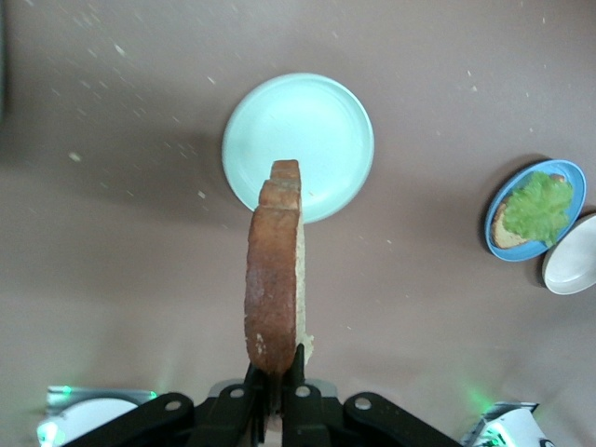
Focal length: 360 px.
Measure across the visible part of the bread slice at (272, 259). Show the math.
Physical size ≈ 8.2 cm
Endpoints: (267, 181), (282, 377)
Size in pixels = √((282 - 267)² + (377 - 181)²) = 197 px
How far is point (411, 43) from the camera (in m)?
0.461
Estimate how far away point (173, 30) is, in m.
0.390
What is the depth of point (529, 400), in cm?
103.7
